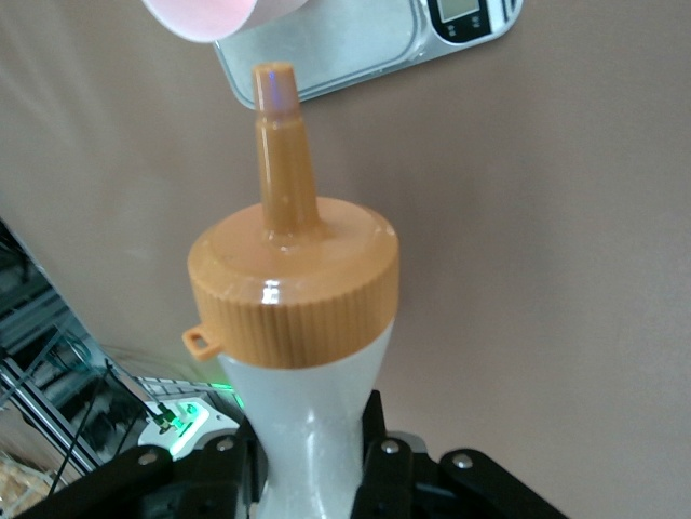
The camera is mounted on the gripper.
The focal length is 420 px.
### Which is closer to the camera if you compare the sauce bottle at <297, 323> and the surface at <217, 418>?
The sauce bottle at <297, 323>

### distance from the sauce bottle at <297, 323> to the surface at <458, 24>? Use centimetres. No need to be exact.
24 cm

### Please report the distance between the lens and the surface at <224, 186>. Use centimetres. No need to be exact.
41 cm

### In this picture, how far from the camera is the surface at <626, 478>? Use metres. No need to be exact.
0.42 m

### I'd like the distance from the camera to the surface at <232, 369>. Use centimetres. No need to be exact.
10 cm

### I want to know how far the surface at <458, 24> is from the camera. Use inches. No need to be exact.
10 in

